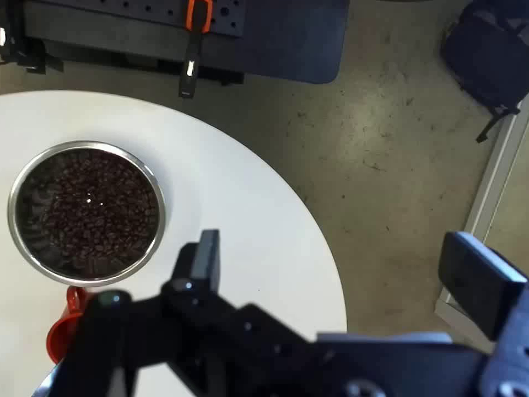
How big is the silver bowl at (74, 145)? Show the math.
Actual size: about 20.0 cm
Opposite edges: (86, 141), (86, 286)
Size in the image = 286 - 141 = 145 px
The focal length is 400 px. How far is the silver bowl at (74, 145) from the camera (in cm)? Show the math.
Depth = focal length * actual size / size in the image = 400 * 20.0 / 145 = 55.2 cm
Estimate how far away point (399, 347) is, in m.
0.10
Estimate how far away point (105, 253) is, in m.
0.60
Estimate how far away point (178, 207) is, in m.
0.65
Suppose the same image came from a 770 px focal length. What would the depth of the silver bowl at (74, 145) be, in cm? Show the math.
Depth = focal length * actual size / size in the image = 770 * 20.0 / 145 = 106.2 cm
